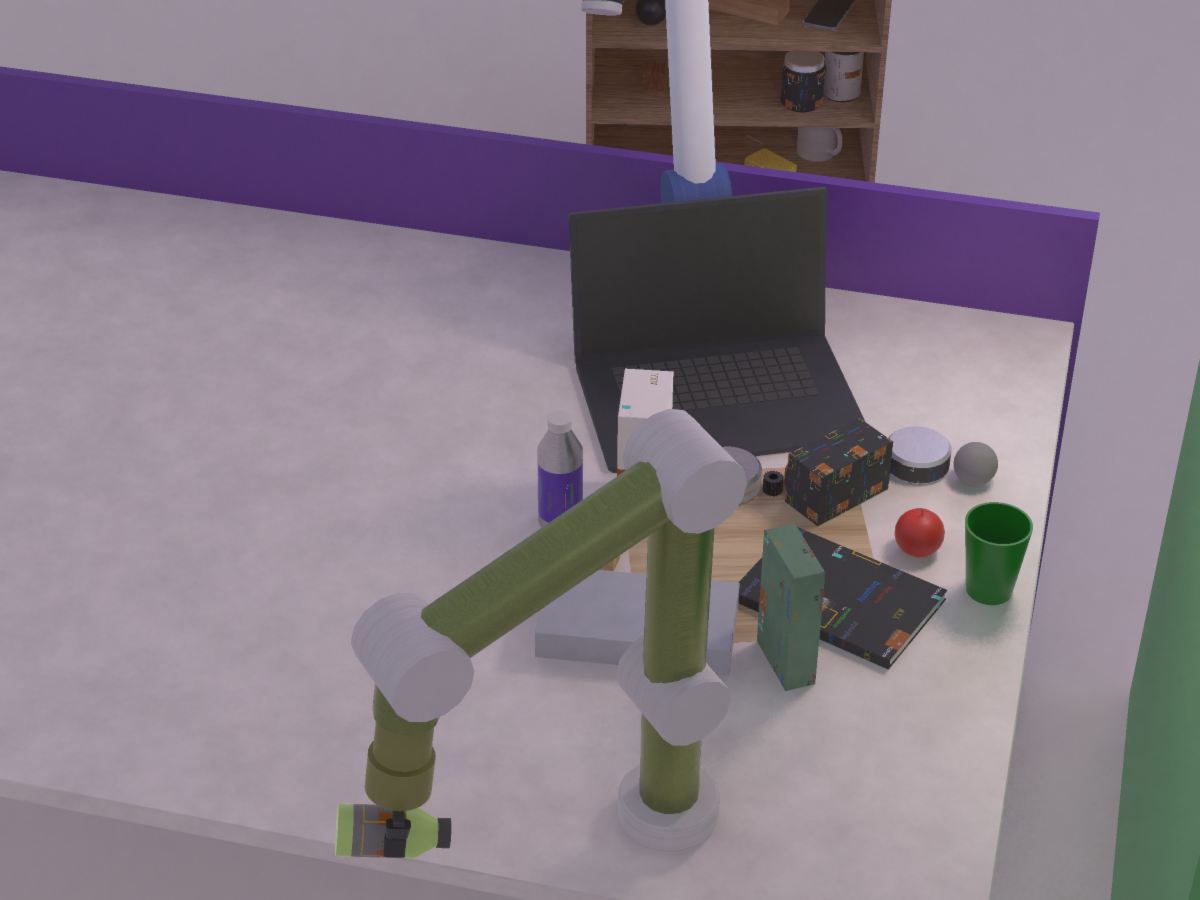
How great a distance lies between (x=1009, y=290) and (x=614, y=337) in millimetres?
572

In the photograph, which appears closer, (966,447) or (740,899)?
(740,899)

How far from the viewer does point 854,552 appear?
2.822m

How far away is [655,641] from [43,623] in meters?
0.838

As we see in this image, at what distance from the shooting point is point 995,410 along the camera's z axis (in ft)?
10.090

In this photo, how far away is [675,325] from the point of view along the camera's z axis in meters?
3.139

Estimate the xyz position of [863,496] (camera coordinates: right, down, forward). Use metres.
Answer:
(0.336, 0.059, 2.914)

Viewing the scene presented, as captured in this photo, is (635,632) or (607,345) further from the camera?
(607,345)

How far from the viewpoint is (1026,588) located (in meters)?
2.795

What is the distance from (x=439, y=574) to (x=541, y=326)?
539 millimetres

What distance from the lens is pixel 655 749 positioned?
2.401 metres

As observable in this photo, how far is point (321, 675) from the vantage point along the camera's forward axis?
266.9cm

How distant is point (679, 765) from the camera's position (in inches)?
94.88

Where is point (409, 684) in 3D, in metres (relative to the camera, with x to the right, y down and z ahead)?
(-0.175, 0.216, 2.104)

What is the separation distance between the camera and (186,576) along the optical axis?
9.196 ft

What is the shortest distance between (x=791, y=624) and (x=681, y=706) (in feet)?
0.968

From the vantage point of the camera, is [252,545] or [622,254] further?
[622,254]
